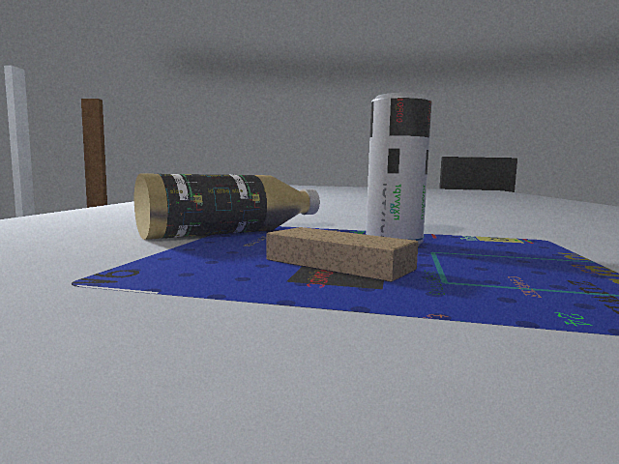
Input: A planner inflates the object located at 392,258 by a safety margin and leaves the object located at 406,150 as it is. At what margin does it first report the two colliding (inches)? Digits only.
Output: 2.4
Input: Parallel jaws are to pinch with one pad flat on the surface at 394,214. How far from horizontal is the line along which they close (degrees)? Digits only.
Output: 0
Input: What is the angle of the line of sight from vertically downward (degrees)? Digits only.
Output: 82
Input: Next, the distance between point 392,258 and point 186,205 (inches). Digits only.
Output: 8.2
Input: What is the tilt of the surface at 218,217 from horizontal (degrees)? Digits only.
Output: 72
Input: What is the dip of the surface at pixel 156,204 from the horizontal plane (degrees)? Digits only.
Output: 82
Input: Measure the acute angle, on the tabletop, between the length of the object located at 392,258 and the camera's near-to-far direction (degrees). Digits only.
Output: 56
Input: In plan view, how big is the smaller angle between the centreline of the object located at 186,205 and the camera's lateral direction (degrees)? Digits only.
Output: 35
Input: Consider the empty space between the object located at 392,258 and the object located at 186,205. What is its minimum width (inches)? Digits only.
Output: 3.5
